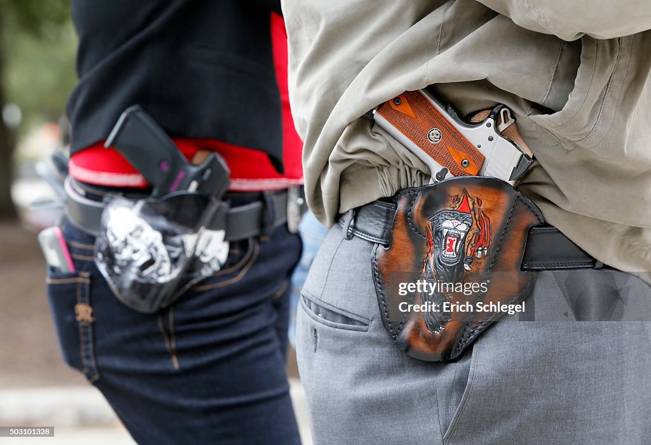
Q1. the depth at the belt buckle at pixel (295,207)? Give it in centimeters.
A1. Roughly 125.0 centimeters

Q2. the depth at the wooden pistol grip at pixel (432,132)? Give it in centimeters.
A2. Roughly 86.8 centimeters

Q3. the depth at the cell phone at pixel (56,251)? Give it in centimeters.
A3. Roughly 116.5 centimeters

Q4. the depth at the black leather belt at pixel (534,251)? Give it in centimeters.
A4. Roughly 85.7 centimeters

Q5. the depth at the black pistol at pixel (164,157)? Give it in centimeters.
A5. Roughly 113.2 centimeters

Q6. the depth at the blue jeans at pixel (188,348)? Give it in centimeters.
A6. Roughly 114.1 centimeters

